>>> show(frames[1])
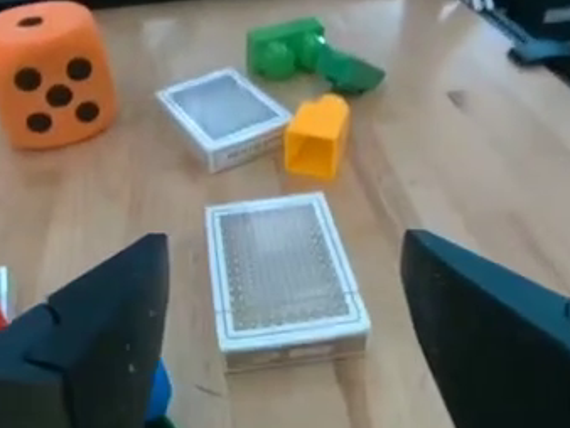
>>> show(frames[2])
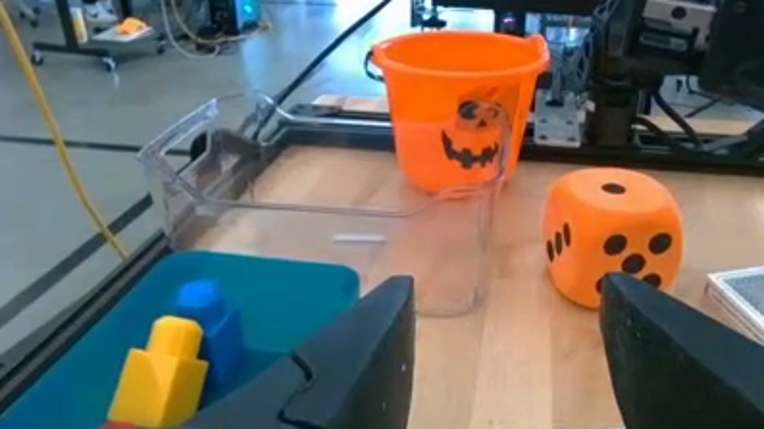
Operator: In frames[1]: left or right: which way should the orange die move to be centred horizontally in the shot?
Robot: right
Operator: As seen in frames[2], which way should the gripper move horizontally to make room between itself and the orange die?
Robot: left
